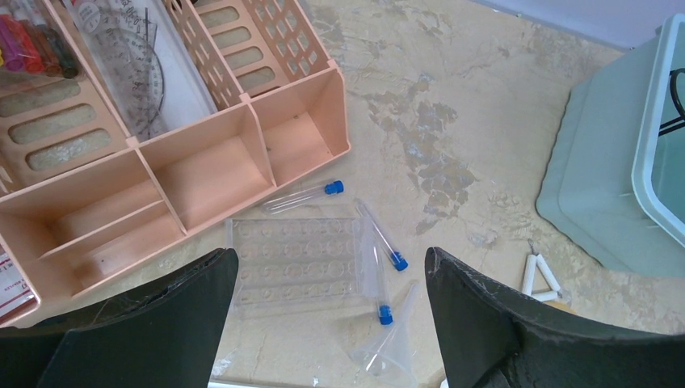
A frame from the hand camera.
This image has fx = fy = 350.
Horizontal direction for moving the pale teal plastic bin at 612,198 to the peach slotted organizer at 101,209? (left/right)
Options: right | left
left
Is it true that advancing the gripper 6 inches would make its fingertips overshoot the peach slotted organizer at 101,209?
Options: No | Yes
Yes
